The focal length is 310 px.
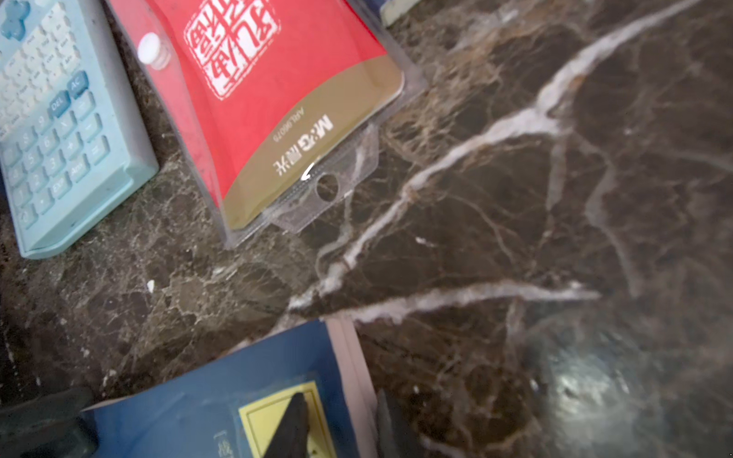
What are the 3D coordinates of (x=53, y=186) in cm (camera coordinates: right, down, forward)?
(-13.5, -1.7, 12.1)

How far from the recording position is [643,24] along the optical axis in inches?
3.37

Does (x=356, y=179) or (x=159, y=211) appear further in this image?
(x=159, y=211)

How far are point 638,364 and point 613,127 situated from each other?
0.058m

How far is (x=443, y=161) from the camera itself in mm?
98

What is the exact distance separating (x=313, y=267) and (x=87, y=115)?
0.376ft

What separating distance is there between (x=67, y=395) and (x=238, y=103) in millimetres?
137

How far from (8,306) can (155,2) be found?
173 millimetres

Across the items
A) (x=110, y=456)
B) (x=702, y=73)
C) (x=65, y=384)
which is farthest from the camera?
(x=65, y=384)

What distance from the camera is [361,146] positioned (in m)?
0.105

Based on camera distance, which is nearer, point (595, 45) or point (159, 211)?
point (595, 45)

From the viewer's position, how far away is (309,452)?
9.0cm

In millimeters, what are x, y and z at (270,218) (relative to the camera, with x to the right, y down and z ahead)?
(-35, -4, 110)

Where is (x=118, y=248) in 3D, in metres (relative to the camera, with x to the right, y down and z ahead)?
(-0.115, 0.008, 0.134)

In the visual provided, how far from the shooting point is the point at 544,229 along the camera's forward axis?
9.2 centimetres

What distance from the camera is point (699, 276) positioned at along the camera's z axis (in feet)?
0.274

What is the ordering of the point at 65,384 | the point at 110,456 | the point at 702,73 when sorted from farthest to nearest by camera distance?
the point at 65,384
the point at 110,456
the point at 702,73

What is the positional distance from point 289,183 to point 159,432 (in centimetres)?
9.4

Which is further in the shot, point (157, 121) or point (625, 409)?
point (157, 121)

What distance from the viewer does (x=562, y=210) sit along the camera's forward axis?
0.091 m

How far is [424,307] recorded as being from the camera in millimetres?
100

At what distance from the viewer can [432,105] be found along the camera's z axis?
9.9 cm

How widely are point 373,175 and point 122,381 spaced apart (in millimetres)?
141
